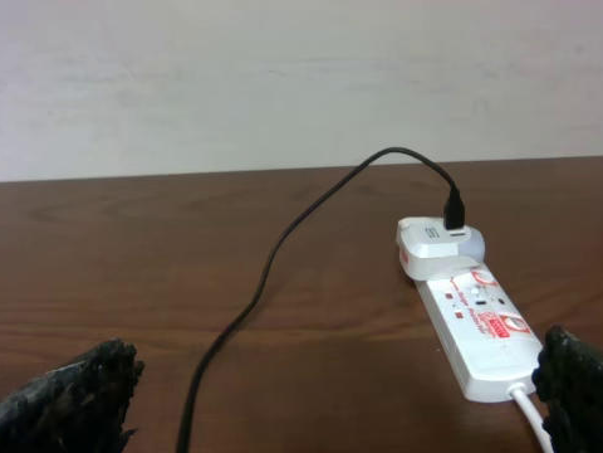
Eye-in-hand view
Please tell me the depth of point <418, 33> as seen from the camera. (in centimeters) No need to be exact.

about 54 centimeters

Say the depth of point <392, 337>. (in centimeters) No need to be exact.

about 32 centimeters

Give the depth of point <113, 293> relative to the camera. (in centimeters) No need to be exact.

about 40 centimeters

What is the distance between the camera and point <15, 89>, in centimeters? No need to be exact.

about 56 centimeters

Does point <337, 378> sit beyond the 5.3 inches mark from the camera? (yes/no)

yes

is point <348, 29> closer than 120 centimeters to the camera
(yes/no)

yes

